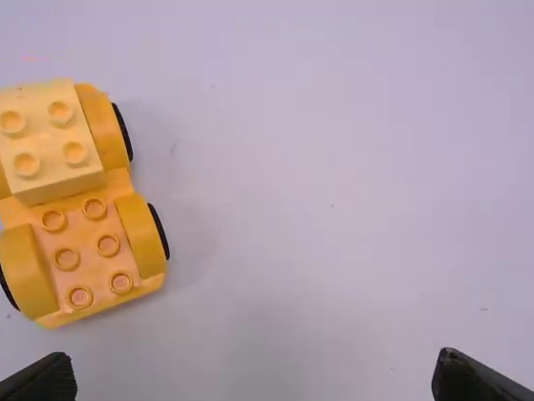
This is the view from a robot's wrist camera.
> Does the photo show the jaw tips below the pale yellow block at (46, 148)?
yes
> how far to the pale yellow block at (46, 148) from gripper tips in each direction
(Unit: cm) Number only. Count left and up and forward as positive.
[7.4, 4.2, 6.2]
